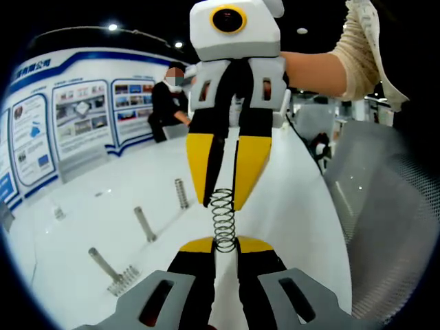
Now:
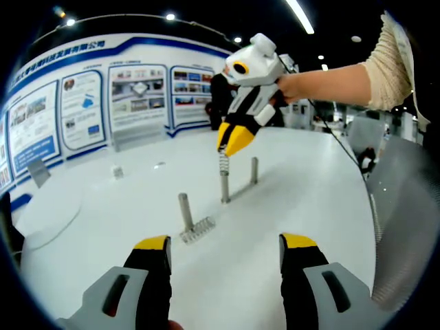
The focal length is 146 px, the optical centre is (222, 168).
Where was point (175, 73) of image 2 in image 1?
[116, 87]
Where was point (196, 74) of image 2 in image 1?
[137, 86]
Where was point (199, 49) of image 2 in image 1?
[139, 58]
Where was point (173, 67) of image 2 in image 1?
[114, 80]
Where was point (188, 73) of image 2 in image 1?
[128, 85]
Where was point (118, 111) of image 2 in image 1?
[64, 136]
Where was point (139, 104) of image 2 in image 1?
[83, 125]
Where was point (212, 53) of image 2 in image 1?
[153, 61]
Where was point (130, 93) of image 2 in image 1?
[73, 115]
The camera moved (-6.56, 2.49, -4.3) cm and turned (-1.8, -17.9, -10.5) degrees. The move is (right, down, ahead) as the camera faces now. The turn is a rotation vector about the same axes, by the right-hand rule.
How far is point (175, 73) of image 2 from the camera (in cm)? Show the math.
Same point in image 1: (116, 87)
Lens distortion: too large to triangulate
Estimated depth: about 192.7 cm
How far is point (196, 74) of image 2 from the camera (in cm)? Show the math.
Same point in image 1: (137, 86)
Lens distortion: too large to triangulate
Estimated depth: about 220.3 cm
